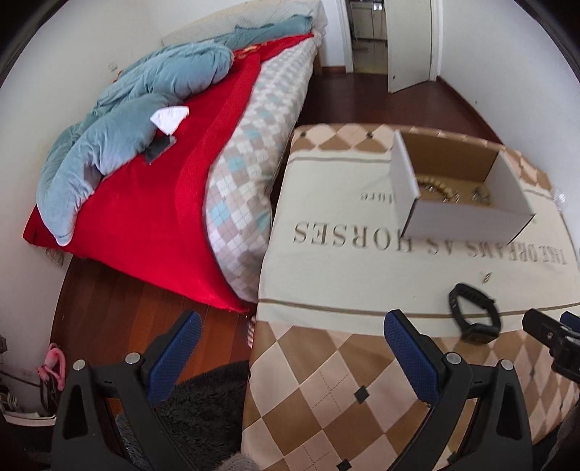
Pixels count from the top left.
the black wristband @ <473, 315> or point <313, 80> in front ... the black wristband @ <473, 315>
range to point <141, 269> ... 19 inches
camera-to-open cardboard box @ <460, 217> distance ... 7 inches
range to point <290, 158> ... 14 inches
distance camera to point <181, 84> ... 18 inches
